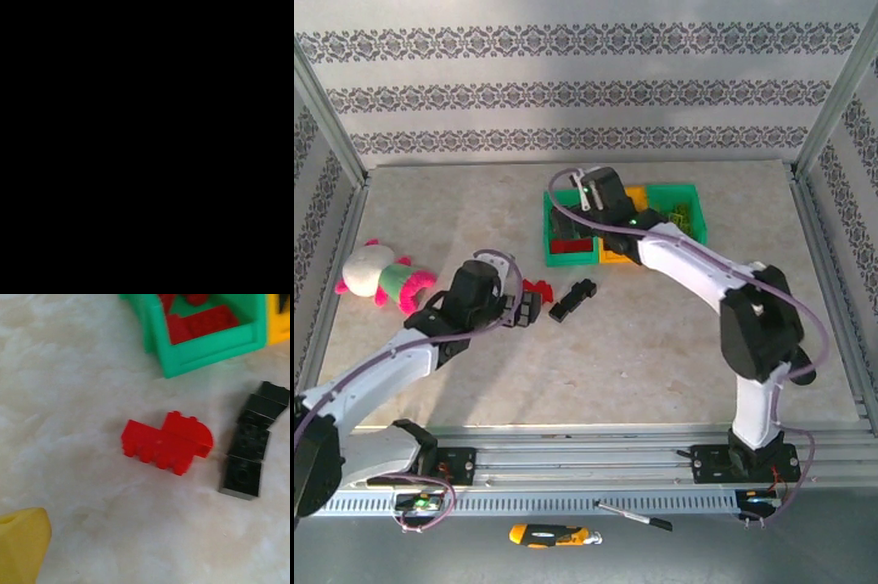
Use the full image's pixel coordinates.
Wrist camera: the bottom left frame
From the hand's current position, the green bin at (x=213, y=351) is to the right.
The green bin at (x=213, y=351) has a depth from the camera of 259 millimetres.
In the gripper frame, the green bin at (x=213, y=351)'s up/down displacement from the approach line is 29 millimetres up.
